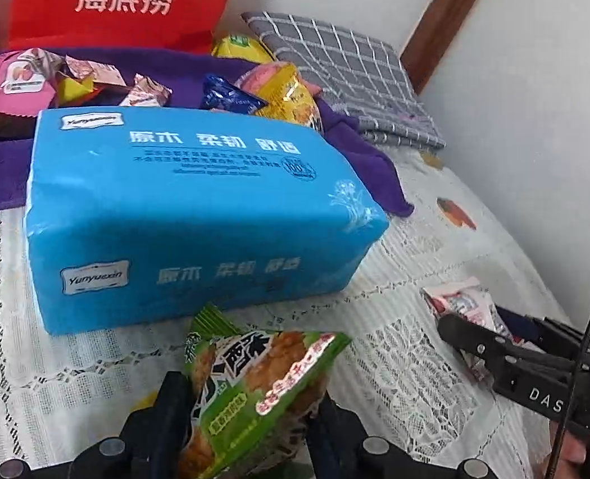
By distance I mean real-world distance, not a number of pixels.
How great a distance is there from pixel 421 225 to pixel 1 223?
32.1 centimetres

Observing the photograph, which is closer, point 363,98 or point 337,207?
point 337,207

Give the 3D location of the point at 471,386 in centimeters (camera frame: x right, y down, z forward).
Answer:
(11.5, 8.6, 18.4)

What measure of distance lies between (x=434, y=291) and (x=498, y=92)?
54.3 cm

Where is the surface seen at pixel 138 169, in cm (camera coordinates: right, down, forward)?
(-5.1, -2.5, 10.7)

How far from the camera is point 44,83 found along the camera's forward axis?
0.416 ft

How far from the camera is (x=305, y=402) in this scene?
0.08m

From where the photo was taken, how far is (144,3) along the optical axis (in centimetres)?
26.2

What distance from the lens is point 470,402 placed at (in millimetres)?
174

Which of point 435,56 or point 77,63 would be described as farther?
point 435,56

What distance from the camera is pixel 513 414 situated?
0.19 m

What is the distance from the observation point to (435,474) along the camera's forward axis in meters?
0.07

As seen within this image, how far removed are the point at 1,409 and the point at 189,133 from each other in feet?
0.43

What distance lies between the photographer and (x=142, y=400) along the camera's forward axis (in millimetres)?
106

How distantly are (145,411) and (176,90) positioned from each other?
1.003 ft

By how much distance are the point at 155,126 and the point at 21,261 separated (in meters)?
0.09

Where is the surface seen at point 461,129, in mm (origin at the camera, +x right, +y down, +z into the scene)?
(342, -232, 625)

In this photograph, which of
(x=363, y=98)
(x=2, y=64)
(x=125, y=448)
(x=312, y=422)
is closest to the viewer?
(x=125, y=448)

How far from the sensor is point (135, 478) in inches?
2.26

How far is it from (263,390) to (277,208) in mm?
69

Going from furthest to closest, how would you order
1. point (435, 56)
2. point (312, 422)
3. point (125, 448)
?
point (435, 56) → point (312, 422) → point (125, 448)

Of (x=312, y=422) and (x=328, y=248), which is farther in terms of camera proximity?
(x=328, y=248)

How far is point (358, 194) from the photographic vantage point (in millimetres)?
160
